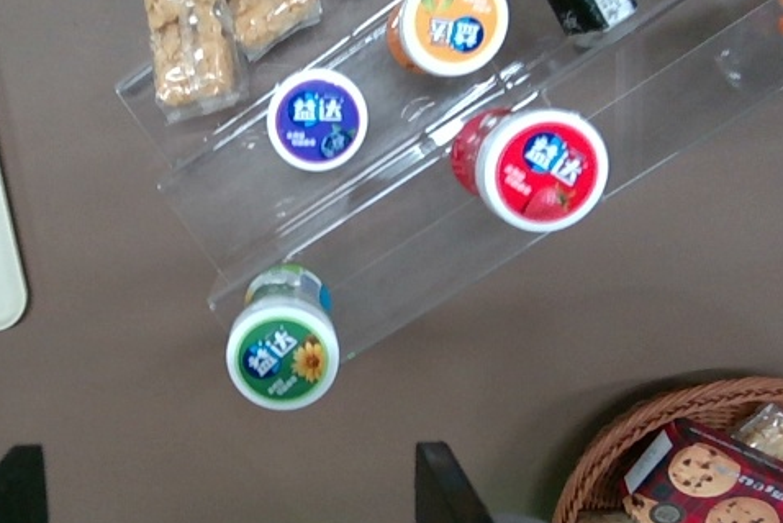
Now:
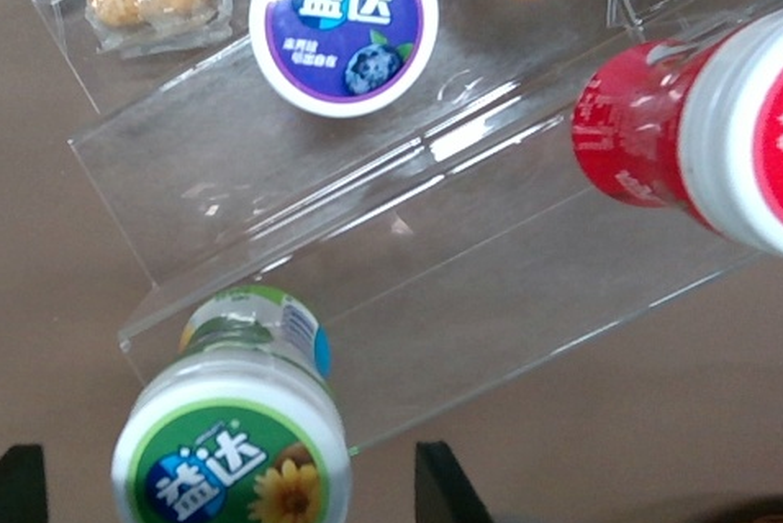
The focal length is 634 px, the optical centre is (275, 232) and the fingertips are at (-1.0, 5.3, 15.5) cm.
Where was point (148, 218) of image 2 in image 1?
[211, 229]
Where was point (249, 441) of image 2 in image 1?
[289, 335]
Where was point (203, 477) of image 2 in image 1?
[269, 354]
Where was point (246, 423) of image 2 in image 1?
[287, 327]
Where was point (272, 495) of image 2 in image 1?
[302, 360]
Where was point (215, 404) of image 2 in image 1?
[272, 320]
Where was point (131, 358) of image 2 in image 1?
[217, 313]
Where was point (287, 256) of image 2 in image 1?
[301, 246]
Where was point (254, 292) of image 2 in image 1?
[284, 268]
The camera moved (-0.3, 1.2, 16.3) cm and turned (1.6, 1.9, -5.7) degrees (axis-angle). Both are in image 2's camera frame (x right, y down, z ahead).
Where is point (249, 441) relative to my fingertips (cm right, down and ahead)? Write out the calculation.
In image 1: (289, 335)
Lens distortion: small
Without the rotation = (289, 335) rotated by (-1.6, -1.9, 5.7) degrees = (257, 353)
Disparity in y = 353 - 441 = -88 px
Pixels from centre = 353 - 232 = 121 px
Depth = (focal length · move down - pixels from centre · move ahead) / disparity = (634 · 1.2 - 121 · 16.3) / (-88) = (760.8 - 1972.3) / (-88) = -1211.5 / (-88) = 13.8 cm
Right of the camera = (x - centre x) · depth / focal length = (249 - 275) · 13.8 / 634 = -0.6 cm
Down from the camera = (y - centre y) · depth / focal length = (441 - 232) · 13.8 / 634 = 4.5 cm
From the fingertips = (right, down, depth) - fingertips = (-0.6, 4.5, 13.8) - (-1.0, 5.3, 15.5) = (0.4, -0.8, -1.7) cm
Between the fingers? yes
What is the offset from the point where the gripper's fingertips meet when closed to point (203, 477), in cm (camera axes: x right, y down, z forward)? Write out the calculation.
In image 1: (269, 354)
Lens distortion: small
Without the rotation = (269, 354) rotated by (-1.6, -1.9, 5.7) degrees = (235, 370)
Disparity in y = 370 - 477 = -107 px
Pixels from centre = 370 - 232 = 138 px
Depth = (focal length · move down - pixels from centre · move ahead) / disparity = (634 · 1.2 - 138 · 16.3) / (-107) = (760.8 - 2249.4) / (-107) = -1488.6 / (-107) = 13.9 cm
Right of the camera = (x - centre x) · depth / focal length = (203 - 275) · 13.9 / 634 = -1.6 cm
Down from the camera = (y - centre y) · depth / focal length = (477 - 232) · 13.9 / 634 = 5.4 cm
From the fingertips = (right, down, depth) - fingertips = (-1.6, 5.4, 13.9) - (-1.0, 5.3, 15.5) = (-0.6, 0.1, -1.6) cm
Between the fingers? yes
